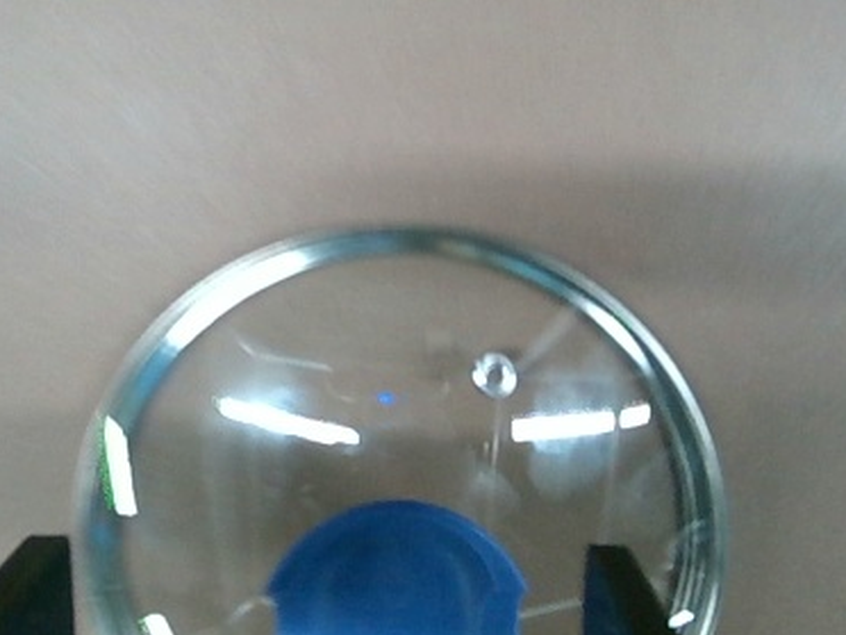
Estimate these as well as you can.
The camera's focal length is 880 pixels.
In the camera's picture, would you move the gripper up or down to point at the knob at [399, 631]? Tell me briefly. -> It has to go down to point at the knob at [399, 631].
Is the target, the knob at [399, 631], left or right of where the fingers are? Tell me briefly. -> Pretty sure it's right.
